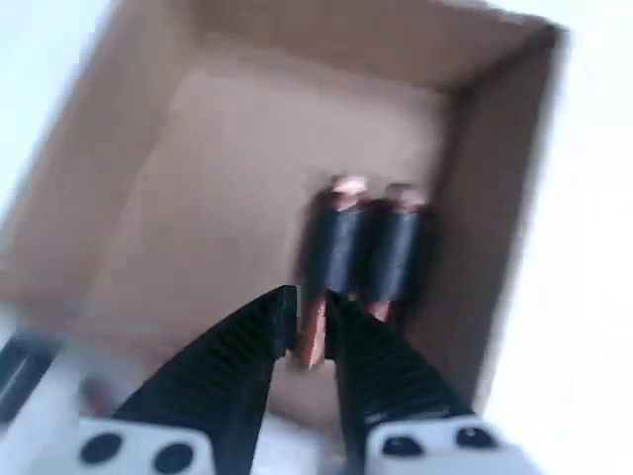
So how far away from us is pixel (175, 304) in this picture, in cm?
roughly 18.8 cm
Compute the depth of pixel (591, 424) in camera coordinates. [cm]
roughly 17.3 cm
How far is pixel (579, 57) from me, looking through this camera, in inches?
roughly 8.3 in
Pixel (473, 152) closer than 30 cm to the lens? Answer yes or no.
yes
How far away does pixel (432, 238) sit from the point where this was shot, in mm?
roughly 188 mm
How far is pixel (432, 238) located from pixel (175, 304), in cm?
roughly 11.2 cm
